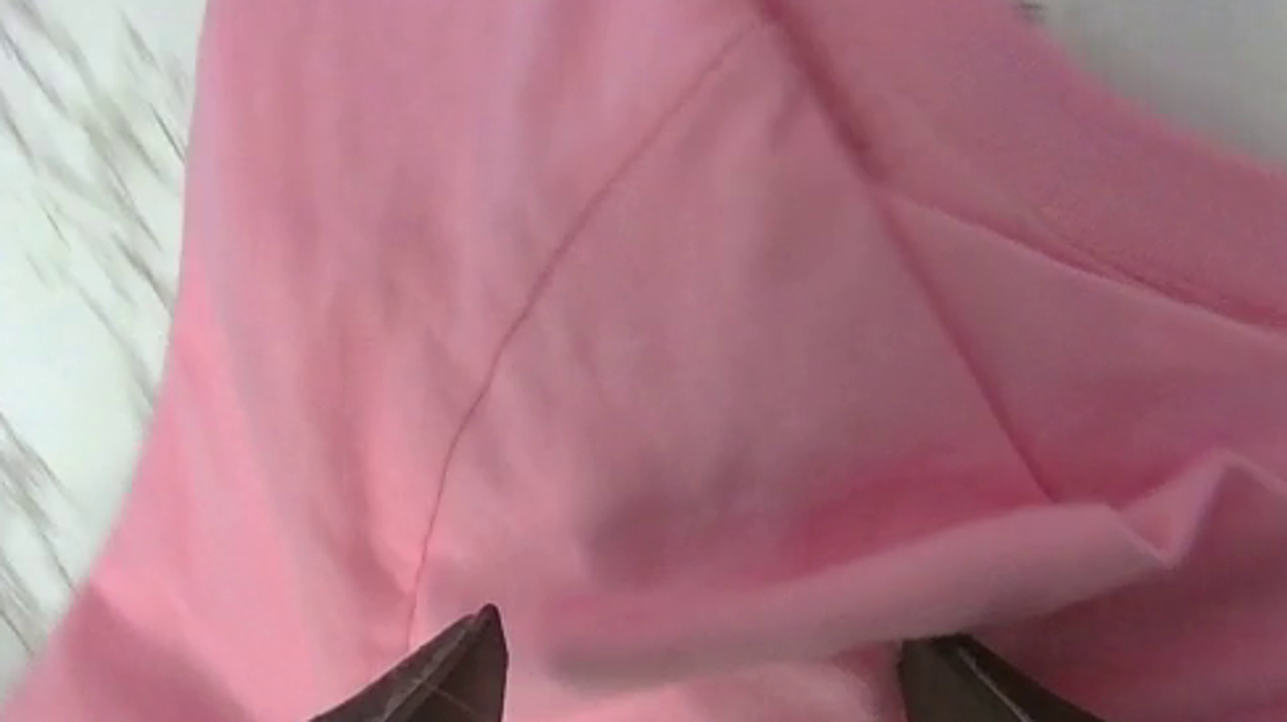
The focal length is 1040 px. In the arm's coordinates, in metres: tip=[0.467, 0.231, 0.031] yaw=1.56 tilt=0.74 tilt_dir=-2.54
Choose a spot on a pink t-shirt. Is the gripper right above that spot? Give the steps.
Pink t-shirt: pixel (673, 256)
Spot straight below the gripper: (711, 633)
Offset right in the image ≈ -0.009 m
Offset up in the image ≈ 0.053 m
Image right, in the arm's axes = (cos(yaw), sin(yaw)) = (cos(1.56), sin(1.56)) = (0.011, 1.000)
Image up, in the arm's axes = (-sin(yaw), cos(yaw)) = (-1.000, 0.011)
Move = offset right × image right + offset up × image up = -0.009 × (0.011, 1.000) + 0.053 × (-1.000, 0.011) = (-0.053, -0.008) m
Goal = tip + move = (0.467, 0.231) + (-0.053, -0.008) = (0.414, 0.223) m
Distance to move = √((-0.053)² + (-0.008)²) = 0.054 m
Lined up (within 0.02 m)? 0.054 ≥ 0.02, so no
